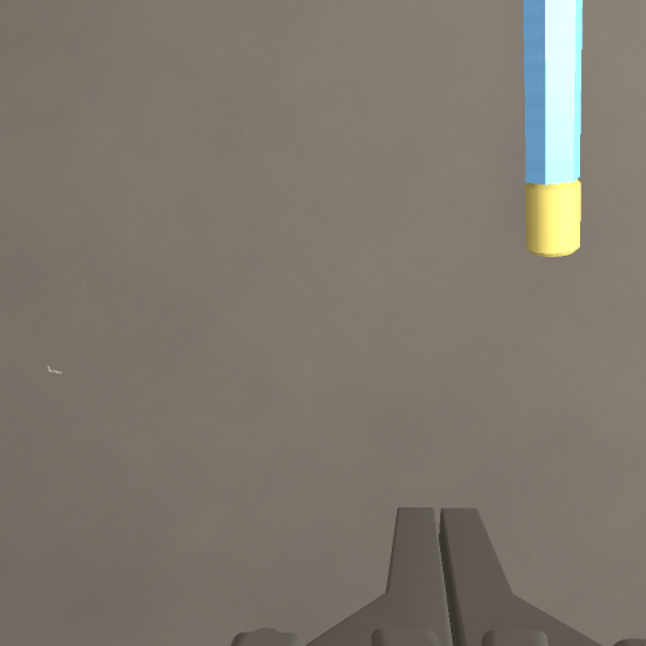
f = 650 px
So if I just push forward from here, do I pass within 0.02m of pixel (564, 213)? Nope.
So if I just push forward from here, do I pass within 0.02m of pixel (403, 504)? Nope.
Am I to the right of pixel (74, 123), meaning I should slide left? Yep.
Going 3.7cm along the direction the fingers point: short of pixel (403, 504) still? Yep.
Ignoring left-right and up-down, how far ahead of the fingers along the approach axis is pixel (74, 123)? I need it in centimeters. 6.2cm in the pointing direction.
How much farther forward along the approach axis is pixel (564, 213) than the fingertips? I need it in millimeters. Estimated 54mm.
